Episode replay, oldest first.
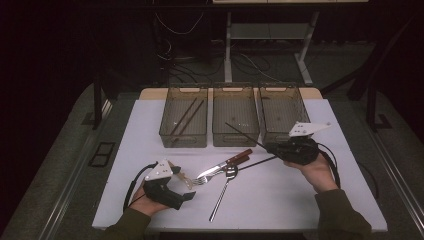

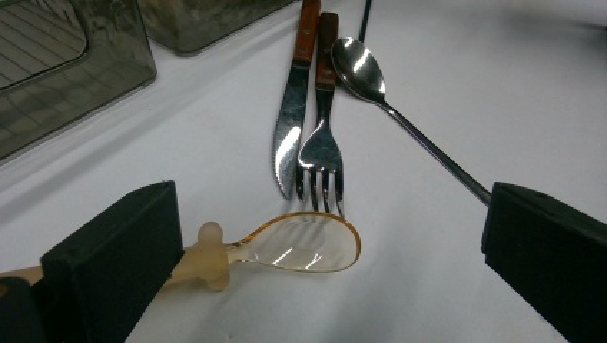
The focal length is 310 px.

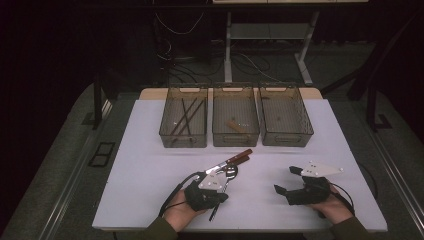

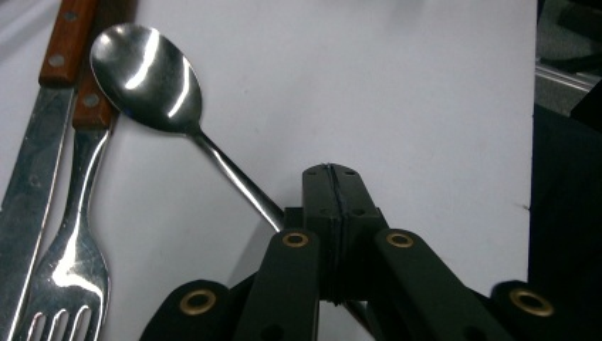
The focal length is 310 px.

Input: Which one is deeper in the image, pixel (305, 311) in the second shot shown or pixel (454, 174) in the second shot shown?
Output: Of pixel (454, 174) in the second shot shown and pixel (305, 311) in the second shot shown, the one farther from the camera is pixel (454, 174) in the second shot shown.
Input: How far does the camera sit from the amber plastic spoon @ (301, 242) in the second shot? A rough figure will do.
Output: The distance between the lens and the amber plastic spoon @ (301, 242) in the second shot is 13 centimetres.
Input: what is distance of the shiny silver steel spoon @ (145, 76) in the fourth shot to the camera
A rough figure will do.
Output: From the lens, the shiny silver steel spoon @ (145, 76) in the fourth shot is about 12 centimetres away.
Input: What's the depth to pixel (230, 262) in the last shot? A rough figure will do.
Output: The z-distance from the camera to pixel (230, 262) in the last shot is 11 centimetres.
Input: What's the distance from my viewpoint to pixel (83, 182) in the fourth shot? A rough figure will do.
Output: Pixel (83, 182) in the fourth shot appears at a camera distance of 11 centimetres.
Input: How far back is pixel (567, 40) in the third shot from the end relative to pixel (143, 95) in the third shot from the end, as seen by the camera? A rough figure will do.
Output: Relative to pixel (143, 95) in the third shot from the end, pixel (567, 40) in the third shot from the end is further back by 12 centimetres.
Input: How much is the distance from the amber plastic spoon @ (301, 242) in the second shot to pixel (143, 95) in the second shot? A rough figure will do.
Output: The vector from the amber plastic spoon @ (301, 242) in the second shot to pixel (143, 95) in the second shot has a length of 13 centimetres.
